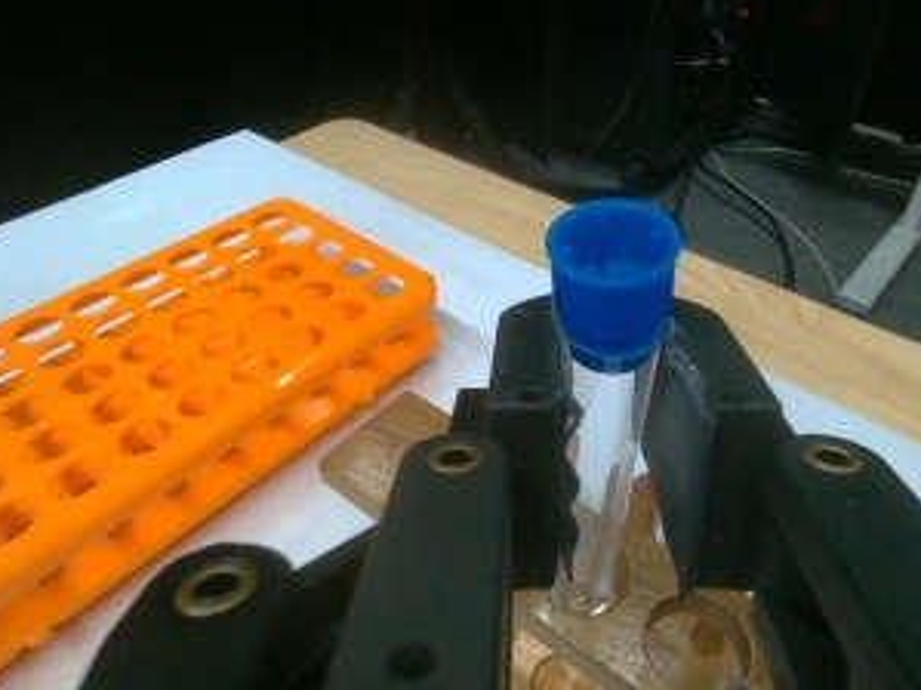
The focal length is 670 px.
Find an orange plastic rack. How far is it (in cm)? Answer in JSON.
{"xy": [87, 423], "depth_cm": 23.8}
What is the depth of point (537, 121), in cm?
150.7
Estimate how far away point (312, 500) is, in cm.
27.2
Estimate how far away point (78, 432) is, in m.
0.236
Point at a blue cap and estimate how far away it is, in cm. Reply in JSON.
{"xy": [614, 241], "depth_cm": 7.2}
